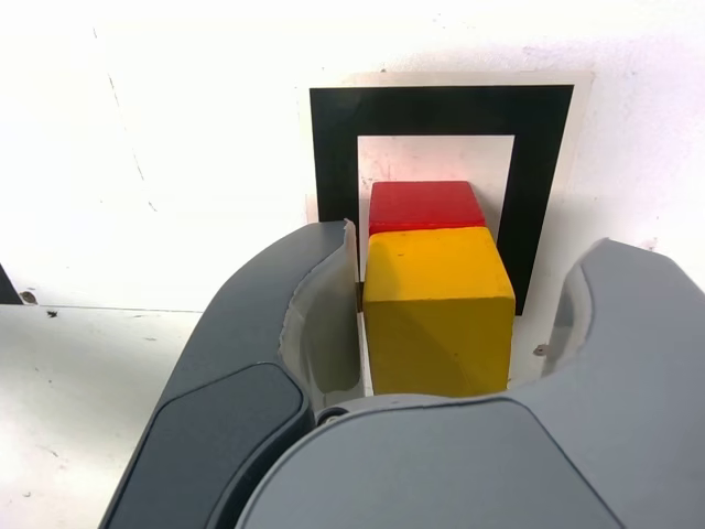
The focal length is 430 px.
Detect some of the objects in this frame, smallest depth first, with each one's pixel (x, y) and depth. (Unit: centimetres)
1. yellow block: [438, 304], 11.7 cm
2. red block: [420, 205], 15.9 cm

